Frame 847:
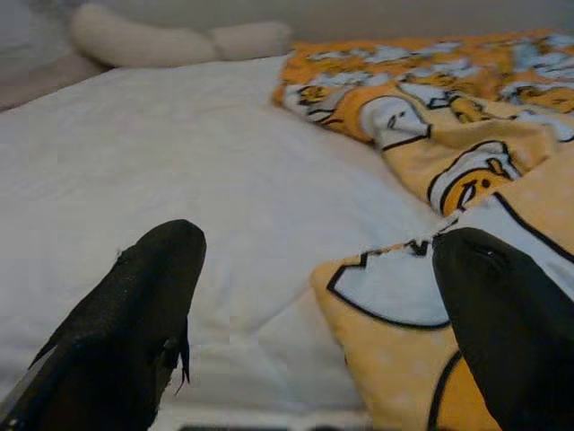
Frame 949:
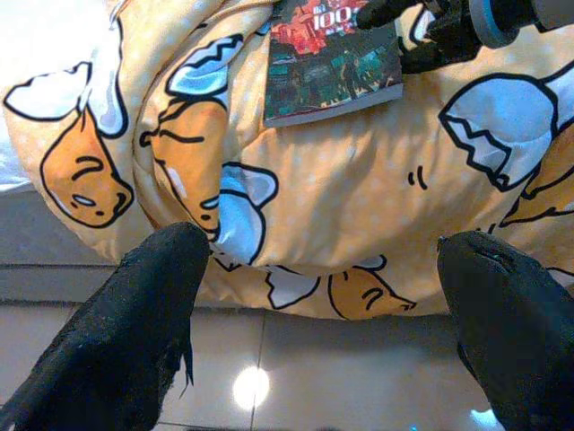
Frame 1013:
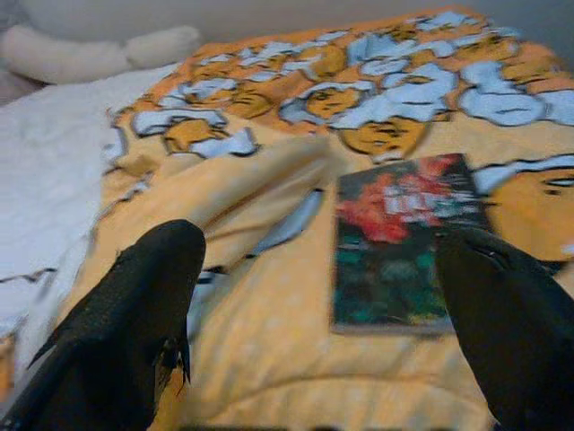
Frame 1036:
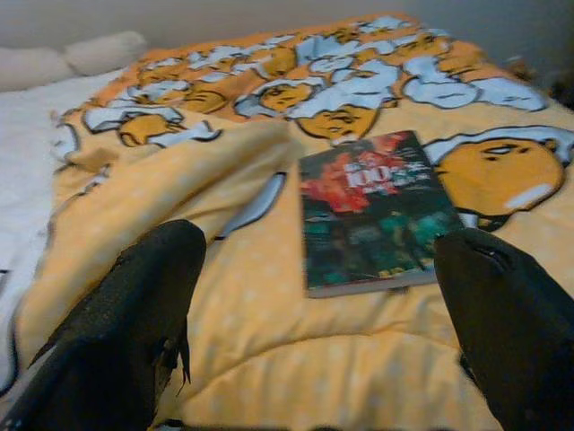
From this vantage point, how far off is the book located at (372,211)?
about 35.3 centimeters
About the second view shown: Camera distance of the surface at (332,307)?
about 61.8 centimeters
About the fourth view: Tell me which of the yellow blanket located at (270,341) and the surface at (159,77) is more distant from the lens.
the surface at (159,77)
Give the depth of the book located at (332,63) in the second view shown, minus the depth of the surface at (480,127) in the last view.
-6.2 centimeters
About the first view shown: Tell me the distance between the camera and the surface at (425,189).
about 42.5 centimeters
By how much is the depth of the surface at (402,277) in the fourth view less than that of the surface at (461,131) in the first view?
14.2 centimeters
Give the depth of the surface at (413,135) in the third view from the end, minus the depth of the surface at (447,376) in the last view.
11.1 centimeters
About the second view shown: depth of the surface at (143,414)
about 6.7 centimeters
